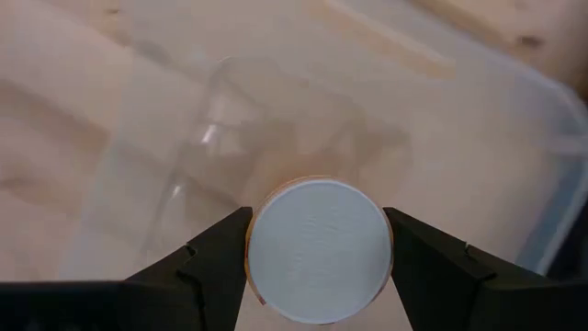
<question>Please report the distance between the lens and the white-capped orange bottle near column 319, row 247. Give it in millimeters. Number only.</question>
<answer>87</answer>
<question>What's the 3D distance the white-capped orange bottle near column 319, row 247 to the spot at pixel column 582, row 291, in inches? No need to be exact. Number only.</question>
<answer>2</answer>
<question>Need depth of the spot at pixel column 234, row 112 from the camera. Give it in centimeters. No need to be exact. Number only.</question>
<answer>15</answer>
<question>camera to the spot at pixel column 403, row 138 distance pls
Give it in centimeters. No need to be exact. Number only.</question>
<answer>16</answer>
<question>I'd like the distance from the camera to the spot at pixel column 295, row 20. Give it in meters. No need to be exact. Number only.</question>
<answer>0.15</answer>
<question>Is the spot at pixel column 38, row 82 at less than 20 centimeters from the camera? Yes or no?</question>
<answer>yes</answer>
